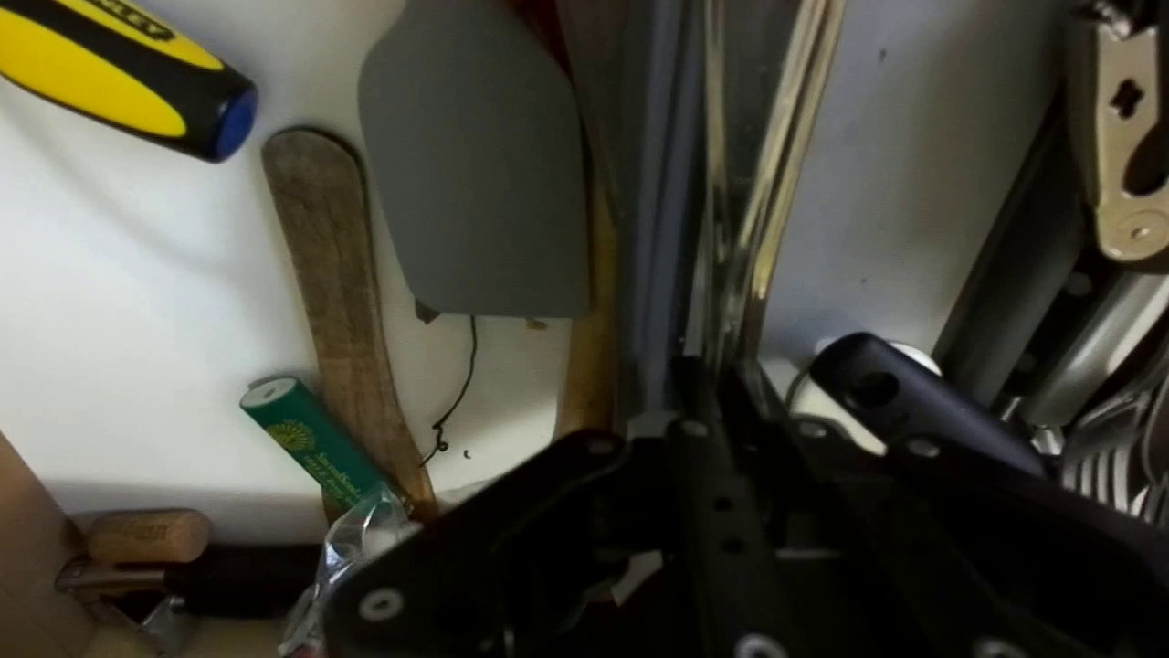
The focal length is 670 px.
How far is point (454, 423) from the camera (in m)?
0.258
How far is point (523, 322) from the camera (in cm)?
22.3
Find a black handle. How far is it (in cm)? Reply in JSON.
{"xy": [900, 403], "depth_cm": 19.2}
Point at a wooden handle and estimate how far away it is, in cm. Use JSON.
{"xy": [329, 247], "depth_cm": 20.4}
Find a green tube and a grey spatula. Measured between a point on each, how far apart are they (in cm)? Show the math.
Green tube: at (315, 448), depth ≈ 24.7 cm
Grey spatula: at (475, 164), depth ≈ 17.1 cm
Difference in the image plane ≈ 11.1 cm
Depth difference = 24.7 − 17.1 = 7.6 cm
Total distance = √(difference in the image plane² + depth difference²) = √(11.1² + 7.6²) = 13.5 cm
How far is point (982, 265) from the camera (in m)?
0.195
